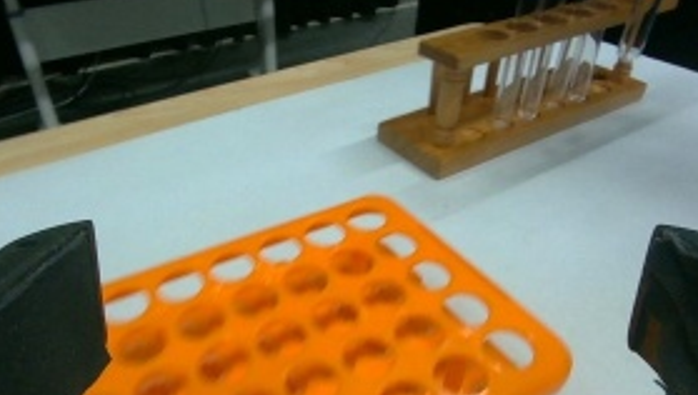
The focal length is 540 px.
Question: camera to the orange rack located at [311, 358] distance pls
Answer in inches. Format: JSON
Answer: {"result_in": 7.4}

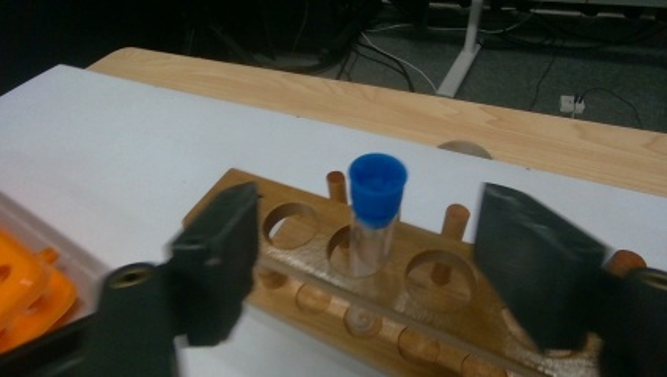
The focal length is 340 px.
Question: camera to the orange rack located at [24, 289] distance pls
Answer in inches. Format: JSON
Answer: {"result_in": 7.0}

